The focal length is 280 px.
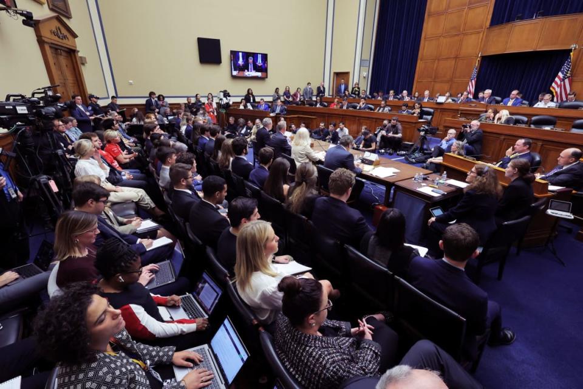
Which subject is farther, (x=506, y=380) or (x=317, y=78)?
(x=317, y=78)

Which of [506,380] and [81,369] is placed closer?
[81,369]

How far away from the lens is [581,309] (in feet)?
8.03

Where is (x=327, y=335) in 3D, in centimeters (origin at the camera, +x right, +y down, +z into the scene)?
(18, 71, 138)

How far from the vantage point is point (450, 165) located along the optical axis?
14.3ft

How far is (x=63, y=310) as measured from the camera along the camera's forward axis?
2.97 feet

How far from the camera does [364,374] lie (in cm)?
113

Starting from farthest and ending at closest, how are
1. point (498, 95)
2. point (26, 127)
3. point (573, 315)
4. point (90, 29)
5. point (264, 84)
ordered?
point (264, 84) > point (498, 95) > point (90, 29) > point (26, 127) > point (573, 315)

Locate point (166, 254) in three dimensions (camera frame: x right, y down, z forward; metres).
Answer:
(-1.04, 0.50, 2.29)

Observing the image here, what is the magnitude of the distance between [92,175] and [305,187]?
78.0 inches

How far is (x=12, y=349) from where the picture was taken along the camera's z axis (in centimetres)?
135

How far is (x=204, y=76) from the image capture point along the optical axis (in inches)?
433

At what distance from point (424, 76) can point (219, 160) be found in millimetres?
11096

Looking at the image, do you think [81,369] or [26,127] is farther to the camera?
[26,127]

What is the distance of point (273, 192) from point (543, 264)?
10.2ft

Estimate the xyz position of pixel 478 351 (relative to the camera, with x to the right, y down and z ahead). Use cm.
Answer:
(119, 99, 174)

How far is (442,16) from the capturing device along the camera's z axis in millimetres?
10586

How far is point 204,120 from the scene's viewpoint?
6.81 m

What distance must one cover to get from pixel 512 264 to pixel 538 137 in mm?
3152

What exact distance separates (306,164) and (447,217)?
1596 mm

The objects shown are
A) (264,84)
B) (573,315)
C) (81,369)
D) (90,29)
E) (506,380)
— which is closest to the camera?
(81,369)

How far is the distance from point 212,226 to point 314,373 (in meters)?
1.34

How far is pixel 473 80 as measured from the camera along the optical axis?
32.5 feet
